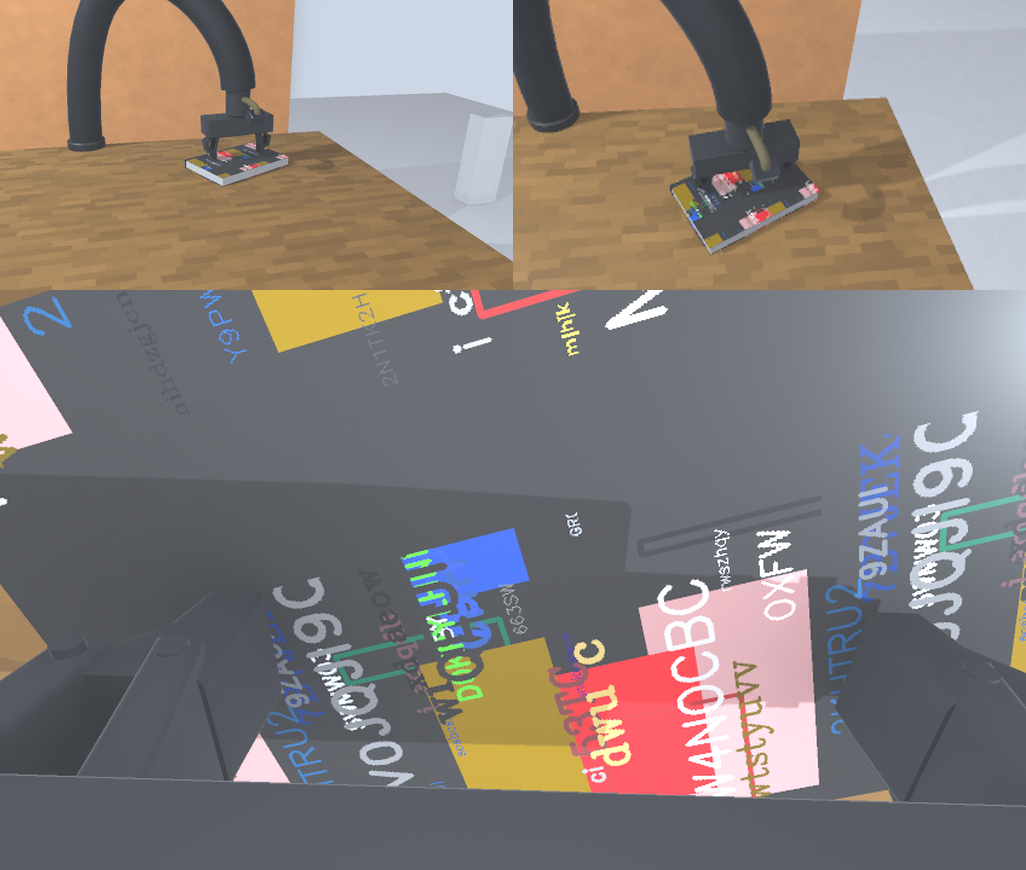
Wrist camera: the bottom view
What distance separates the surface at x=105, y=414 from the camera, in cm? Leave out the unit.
9.8
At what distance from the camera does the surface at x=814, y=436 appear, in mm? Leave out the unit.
100
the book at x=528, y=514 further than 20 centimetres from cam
Nope.
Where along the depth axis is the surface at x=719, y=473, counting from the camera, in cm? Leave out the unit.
10.2
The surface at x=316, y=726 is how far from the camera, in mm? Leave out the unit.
129
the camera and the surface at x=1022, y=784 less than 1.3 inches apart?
Nope.
